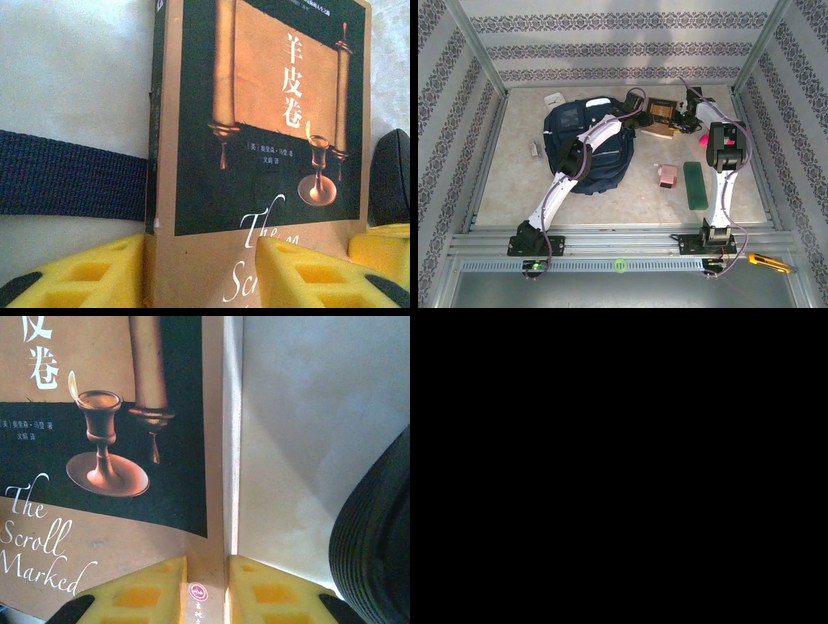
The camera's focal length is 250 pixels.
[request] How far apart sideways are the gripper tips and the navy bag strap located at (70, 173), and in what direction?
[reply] 4.5 cm left or so.
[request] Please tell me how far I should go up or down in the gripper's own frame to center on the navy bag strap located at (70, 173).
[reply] About 3.0 cm up.
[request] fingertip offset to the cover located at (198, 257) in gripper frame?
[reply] 0.1 cm left, 0.1 cm down and 0.4 cm back from the fingertips.
